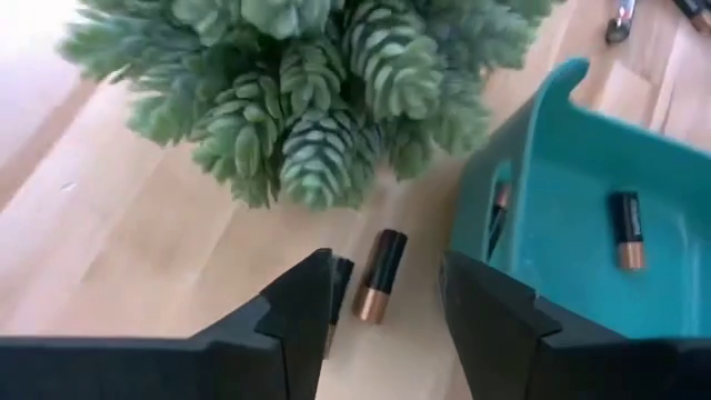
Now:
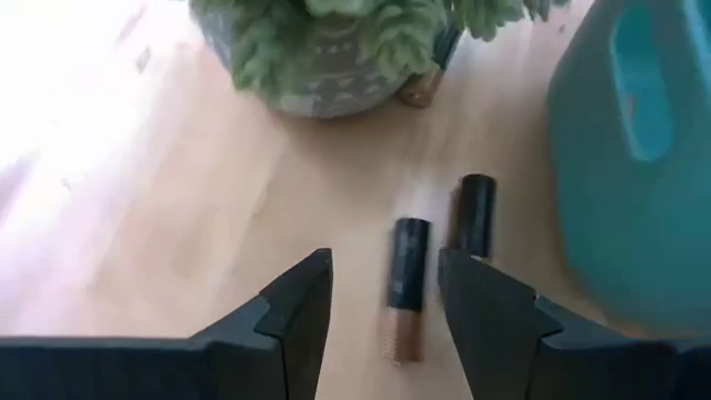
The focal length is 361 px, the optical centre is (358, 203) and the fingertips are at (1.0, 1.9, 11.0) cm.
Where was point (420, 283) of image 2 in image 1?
[338, 308]
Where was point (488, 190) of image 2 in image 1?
[399, 243]
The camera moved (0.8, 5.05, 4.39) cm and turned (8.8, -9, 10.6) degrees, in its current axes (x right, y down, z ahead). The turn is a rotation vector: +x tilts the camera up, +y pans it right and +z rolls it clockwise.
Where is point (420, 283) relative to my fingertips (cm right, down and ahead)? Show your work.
In image 1: (338, 308)
Lens distortion: small
Corrected for the turn = (338, 308) rotated by (-8.8, 9, -10.6) degrees = (422, 369)
Parallax in y = 369 - 283 = 86 px
Pixels from centre = 369 - 203 = 166 px
Depth = (focal length * move down - pixels from centre * move ahead) / parallax = (361 * 5.05 - 166 * 4.39) / 86 = (1823.05 - 728.74) / 86 = 1094.31 / 86 = 12.7 cm
Right of the camera = (x - centre x) * depth / focal length = (420 - 358) * 12.7 / 361 = 2.2 cm
Down from the camera = (y - centre y) * depth / focal length = (283 - 203) * 12.7 / 361 = 2.8 cm
Offset = (right, down, depth) - fingertips = (2.2, 2.8, 12.7) - (1.0, 1.9, 11.0) = (1.2, 0.9, 1.7) cm
Between the fingers? maybe
